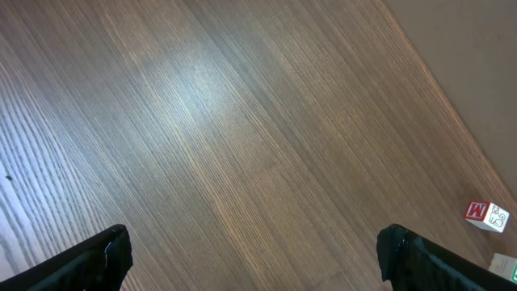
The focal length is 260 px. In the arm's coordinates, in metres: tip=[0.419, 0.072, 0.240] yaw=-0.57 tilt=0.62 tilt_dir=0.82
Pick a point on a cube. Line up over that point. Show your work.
Cube: at (485, 214)
Spot straight below the gripper: (233, 201)
Gap right in the picture ≈ 0.337 m
Gap up in the picture ≈ -0.017 m
Picture right, in the arm's axes = (cos(yaw), sin(yaw)) = (cos(-0.57), sin(-0.57)) = (0.842, -0.540)
Picture up, in the arm's axes = (-sin(yaw), cos(yaw)) = (0.540, 0.842)
Move = gap right * picture right + gap up * picture up = 0.337 * (0.842, -0.540) + (-0.017) * (0.540, 0.842) = (0.275, -0.196) m
Goal = tip + move = (0.419, 0.072) + (0.275, -0.196) = (0.694, -0.124) m
Length of the move = sqrt(0.275^2 + (-0.196)^2) = 0.338 m
Already lined up (within 0.02 m)? 0.338 >= 0.02, so no
